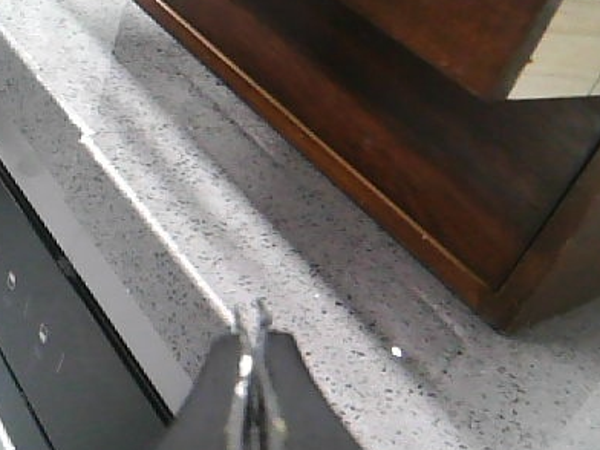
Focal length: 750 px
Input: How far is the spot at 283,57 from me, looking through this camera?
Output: From the lens, the spot at 283,57 is about 41.9 cm away.
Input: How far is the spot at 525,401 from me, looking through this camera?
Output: From the lens, the spot at 525,401 is about 31.0 cm away.
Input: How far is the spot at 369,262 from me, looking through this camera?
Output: From the lens, the spot at 369,262 is about 35.1 cm away.
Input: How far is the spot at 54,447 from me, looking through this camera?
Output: From the lens, the spot at 54,447 is about 40.5 cm away.
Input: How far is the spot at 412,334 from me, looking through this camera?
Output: From the lens, the spot at 412,334 is about 31.8 cm away.
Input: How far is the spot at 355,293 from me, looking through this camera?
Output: From the lens, the spot at 355,293 is about 32.6 cm away.
